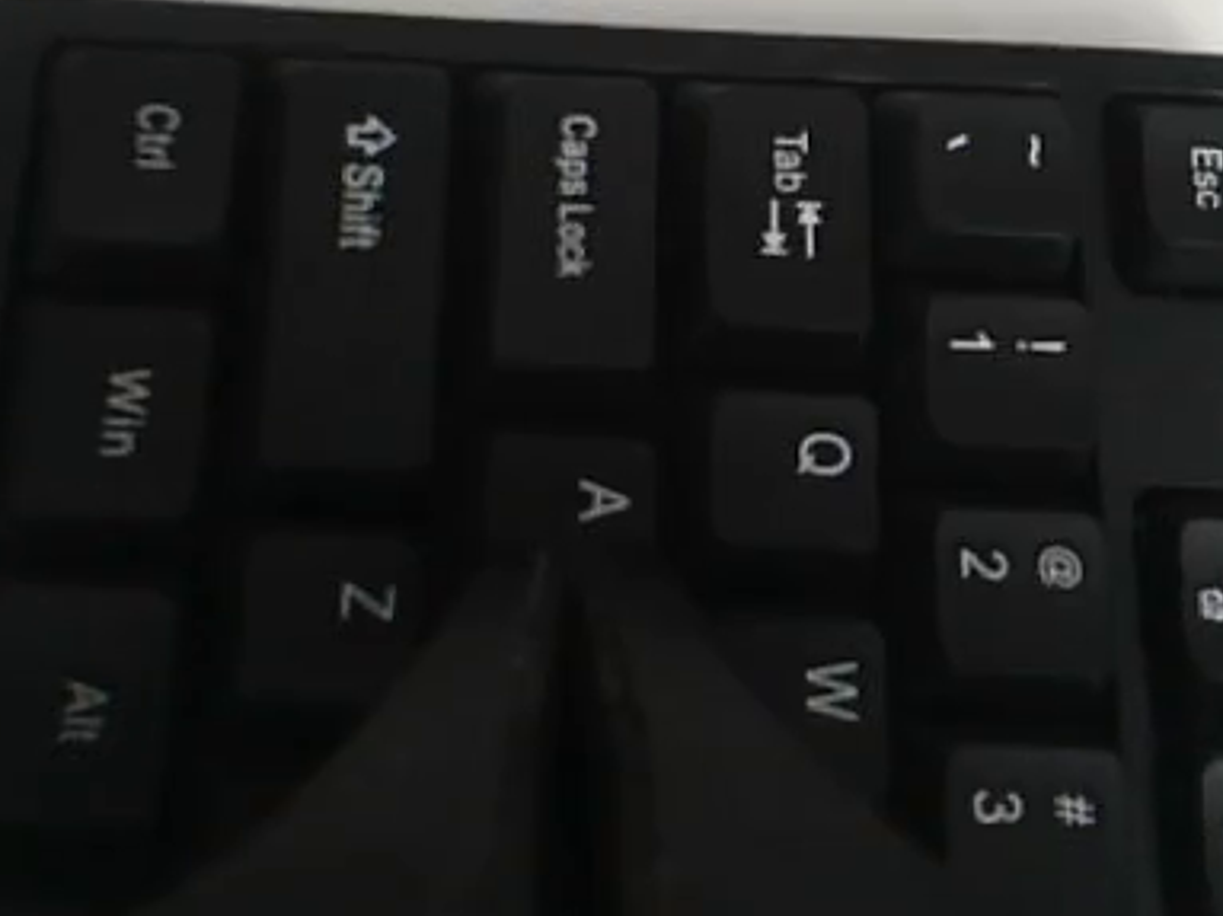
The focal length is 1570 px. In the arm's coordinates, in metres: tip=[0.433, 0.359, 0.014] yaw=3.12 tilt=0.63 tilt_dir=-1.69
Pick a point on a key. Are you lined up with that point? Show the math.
Key: at (608, 502)
Spot straight below the gripper: (541, 738)
Offset right in the picture ≈ 0.004 m
Offset up in the picture ≈ 0.018 m
Picture right, in the arm's axes = (cos(yaw), sin(yaw)) = (cos(3.12), sin(3.12)) = (-1.000, 0.022)
Picture up, in the arm's axes = (-sin(yaw), cos(yaw)) = (-0.022, -1.000)
Move = offset right * picture right + offset up * picture up = 0.004 * (-1.000, 0.022) + 0.018 * (-0.022, -1.000) = (-0.004, -0.018) m
Goal = tip + move = (0.433, 0.359) + (-0.004, -0.018) = (0.429, 0.341) m
Length of the move = sqrt((-0.004)^2 + (-0.018)^2) = 0.018 m
Lined up (within 0.02 m)? 0.018 < 0.02, so yes
